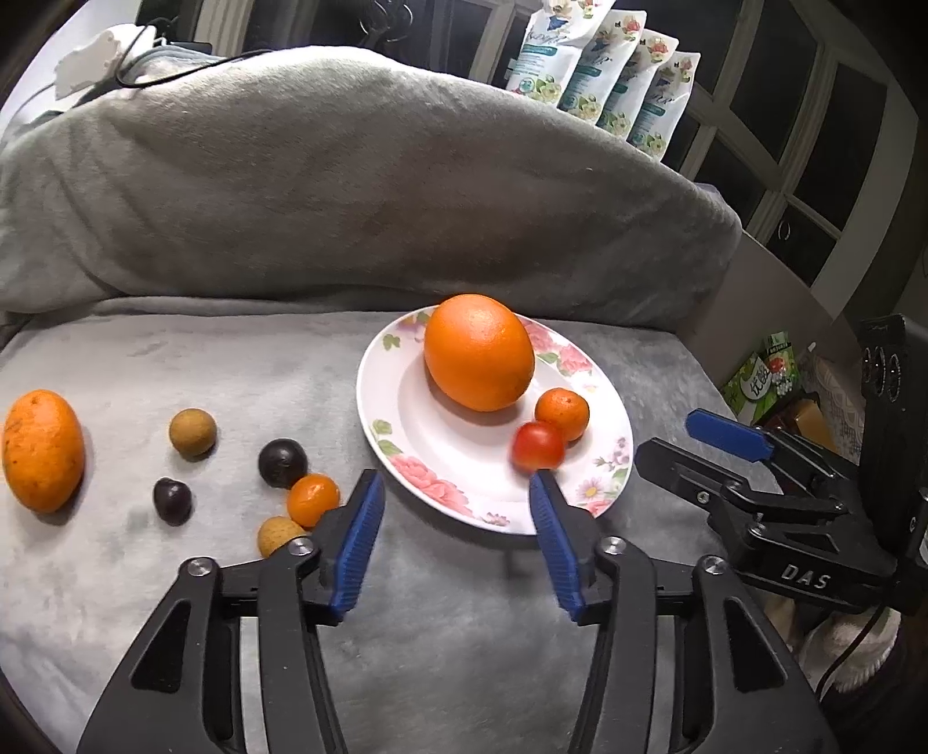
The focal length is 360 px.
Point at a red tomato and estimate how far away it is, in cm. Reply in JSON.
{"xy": [536, 449], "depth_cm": 19.8}
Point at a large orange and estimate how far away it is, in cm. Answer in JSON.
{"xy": [478, 347], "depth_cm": 20.0}
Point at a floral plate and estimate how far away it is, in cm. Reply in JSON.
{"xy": [446, 451], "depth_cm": 21.0}
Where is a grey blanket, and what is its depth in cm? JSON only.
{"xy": [326, 176], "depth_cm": 19.1}
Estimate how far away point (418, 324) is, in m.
0.246
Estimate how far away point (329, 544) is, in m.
0.079
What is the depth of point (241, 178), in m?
0.171
